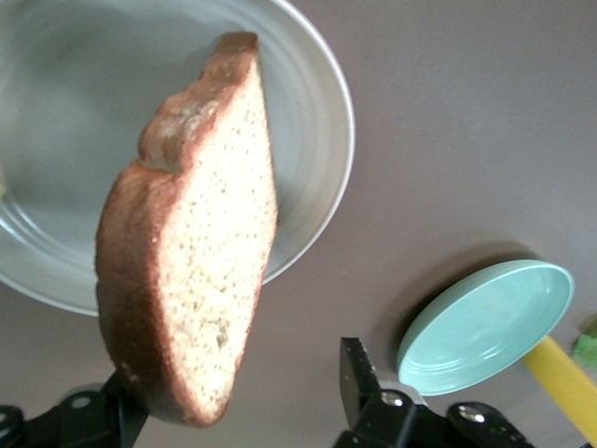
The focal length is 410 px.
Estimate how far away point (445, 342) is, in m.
0.44
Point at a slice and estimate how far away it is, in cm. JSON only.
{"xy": [186, 229], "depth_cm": 10.5}
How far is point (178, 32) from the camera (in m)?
0.18
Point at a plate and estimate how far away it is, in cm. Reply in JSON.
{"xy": [486, 322], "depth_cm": 43.9}
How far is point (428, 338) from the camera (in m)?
0.42
